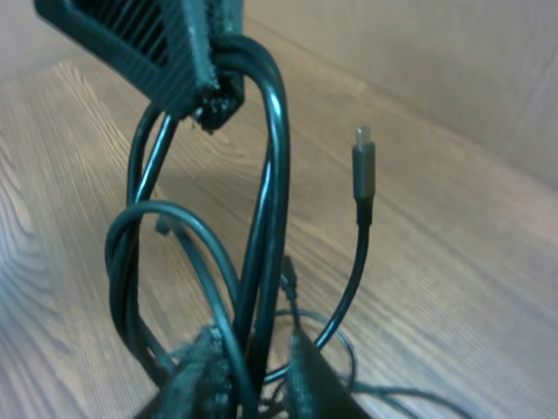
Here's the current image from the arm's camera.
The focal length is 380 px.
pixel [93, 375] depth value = 0.337 m
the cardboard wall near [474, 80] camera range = 0.478 m
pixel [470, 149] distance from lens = 0.508 m
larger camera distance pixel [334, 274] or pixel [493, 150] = Pixel [493, 150]
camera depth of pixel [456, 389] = 0.316 m
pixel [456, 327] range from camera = 0.350 m
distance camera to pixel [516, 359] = 0.329 m
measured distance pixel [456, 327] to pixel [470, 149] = 0.261 m
